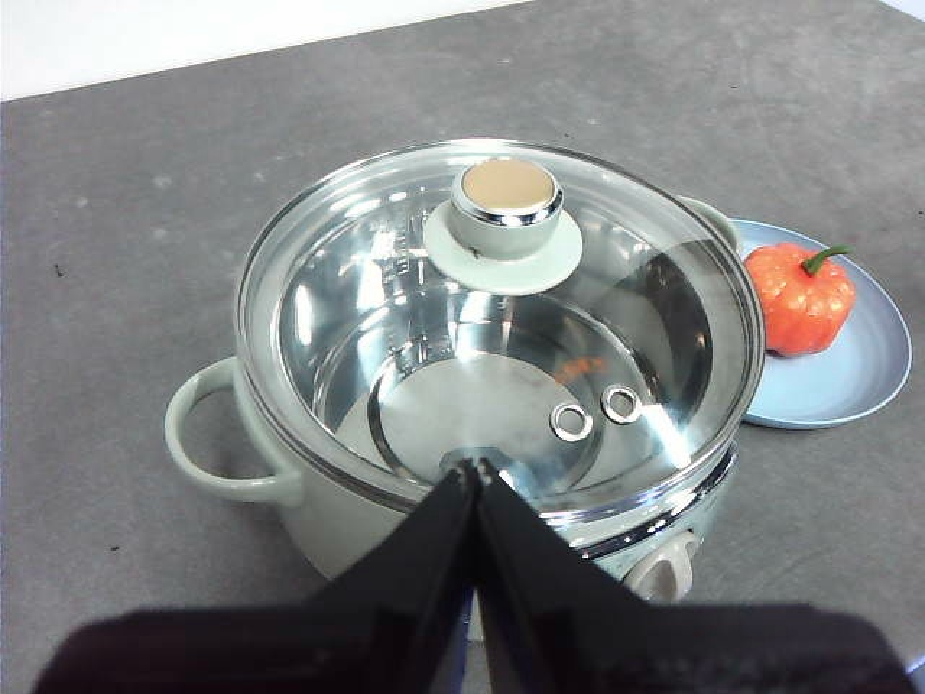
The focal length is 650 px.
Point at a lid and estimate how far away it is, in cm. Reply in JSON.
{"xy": [601, 382], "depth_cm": 37.6}
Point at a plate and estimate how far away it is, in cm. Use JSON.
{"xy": [833, 386], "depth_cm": 45.3}
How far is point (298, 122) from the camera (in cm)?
64.7
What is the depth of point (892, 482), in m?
0.41
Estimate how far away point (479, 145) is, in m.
0.38
